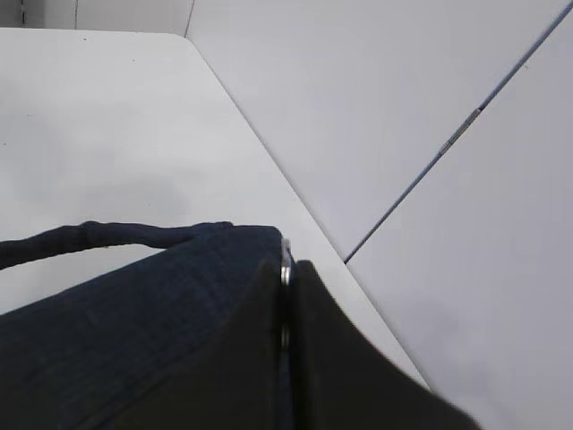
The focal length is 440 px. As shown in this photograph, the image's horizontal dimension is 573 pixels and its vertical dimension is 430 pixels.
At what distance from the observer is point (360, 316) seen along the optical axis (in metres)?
0.42

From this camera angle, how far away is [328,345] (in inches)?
3.06

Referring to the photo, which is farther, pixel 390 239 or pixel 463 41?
pixel 390 239

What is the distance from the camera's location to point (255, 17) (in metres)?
0.50

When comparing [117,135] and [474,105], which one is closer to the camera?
[474,105]

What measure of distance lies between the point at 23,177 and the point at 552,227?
1.367 feet

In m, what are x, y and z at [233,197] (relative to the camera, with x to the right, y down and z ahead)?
(-0.059, -0.001, 0.466)

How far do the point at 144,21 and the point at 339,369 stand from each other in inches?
29.61

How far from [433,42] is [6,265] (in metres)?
0.36

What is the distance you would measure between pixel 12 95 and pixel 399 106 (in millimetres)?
375

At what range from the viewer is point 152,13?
68.5cm

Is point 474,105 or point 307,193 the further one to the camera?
point 307,193

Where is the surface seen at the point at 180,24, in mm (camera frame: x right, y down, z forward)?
(-154, -248, 630)

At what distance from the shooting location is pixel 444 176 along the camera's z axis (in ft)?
1.15

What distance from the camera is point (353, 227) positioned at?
0.44 m

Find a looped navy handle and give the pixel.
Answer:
(108, 235)

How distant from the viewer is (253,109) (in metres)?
0.54

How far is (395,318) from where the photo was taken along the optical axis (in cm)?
41.9
